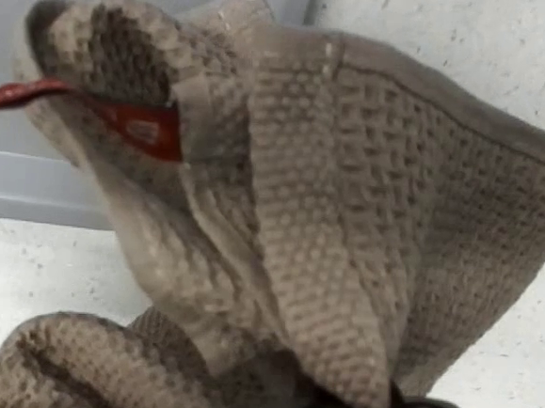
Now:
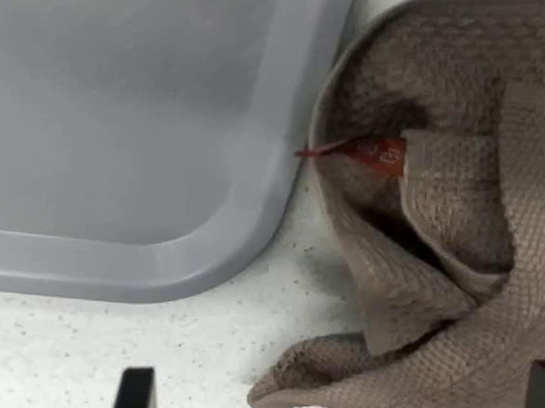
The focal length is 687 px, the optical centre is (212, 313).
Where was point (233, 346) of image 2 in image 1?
hidden
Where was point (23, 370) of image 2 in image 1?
out of view
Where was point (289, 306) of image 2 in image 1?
hidden
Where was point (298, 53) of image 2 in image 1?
out of view
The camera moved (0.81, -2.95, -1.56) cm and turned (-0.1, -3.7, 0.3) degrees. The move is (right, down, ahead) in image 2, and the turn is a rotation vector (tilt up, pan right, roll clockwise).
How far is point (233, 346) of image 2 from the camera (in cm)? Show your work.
Match in image 1: hidden, so can't triangulate
Estimated depth ≈ 34.2 cm
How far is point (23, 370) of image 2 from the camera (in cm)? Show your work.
Match in image 1: out of view, so can't triangulate
Estimated depth ≈ 34.4 cm
